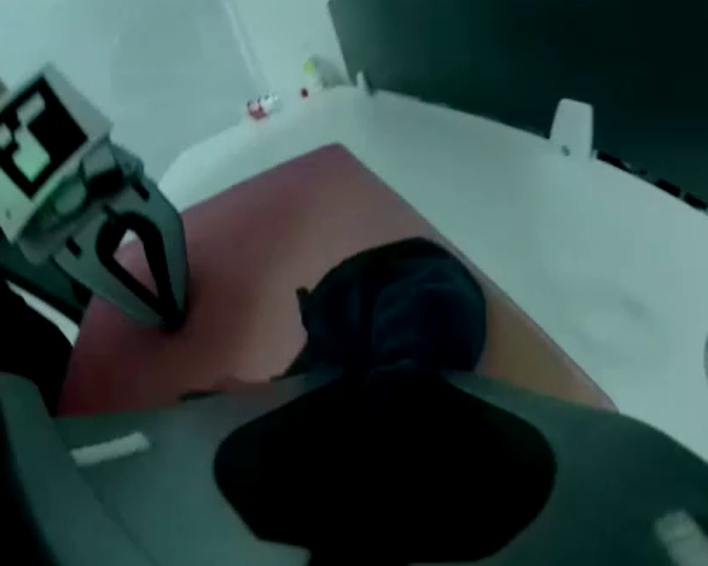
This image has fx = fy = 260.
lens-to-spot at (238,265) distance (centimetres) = 23.5
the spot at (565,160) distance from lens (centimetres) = 17.6
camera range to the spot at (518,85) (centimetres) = 18.4
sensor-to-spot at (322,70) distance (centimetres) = 65.0
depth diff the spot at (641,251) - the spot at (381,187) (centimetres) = -13.3
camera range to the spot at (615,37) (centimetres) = 7.6
